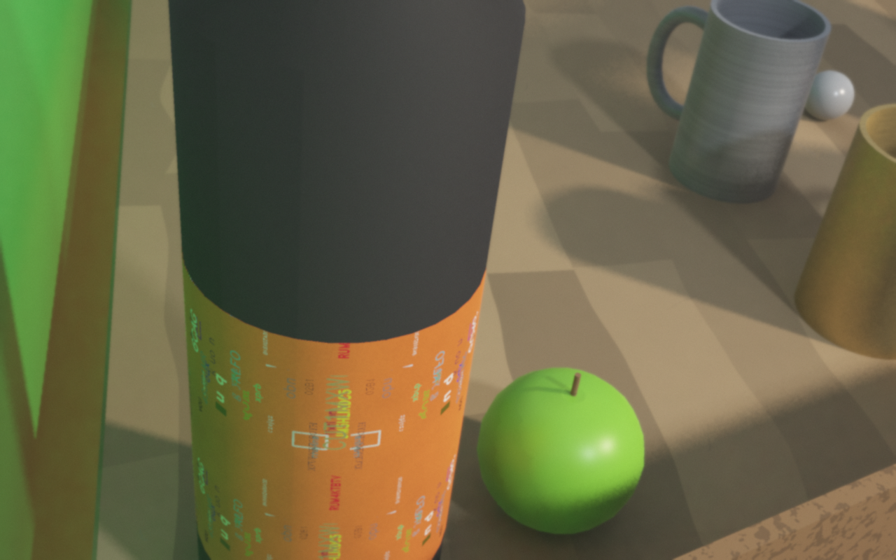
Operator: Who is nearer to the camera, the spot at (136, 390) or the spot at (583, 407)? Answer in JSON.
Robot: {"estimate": "spot at (583, 407)"}
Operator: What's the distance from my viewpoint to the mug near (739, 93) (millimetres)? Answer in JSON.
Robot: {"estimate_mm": 613}
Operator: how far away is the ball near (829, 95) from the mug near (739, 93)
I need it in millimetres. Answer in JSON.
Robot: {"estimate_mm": 147}
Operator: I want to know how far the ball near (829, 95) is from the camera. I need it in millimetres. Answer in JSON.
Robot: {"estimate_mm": 728}
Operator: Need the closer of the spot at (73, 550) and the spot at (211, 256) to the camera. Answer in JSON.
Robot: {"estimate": "spot at (211, 256)"}
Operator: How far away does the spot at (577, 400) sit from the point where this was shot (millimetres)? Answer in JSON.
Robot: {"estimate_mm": 416}
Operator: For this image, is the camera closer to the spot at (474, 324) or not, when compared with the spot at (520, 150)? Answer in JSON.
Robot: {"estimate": true}
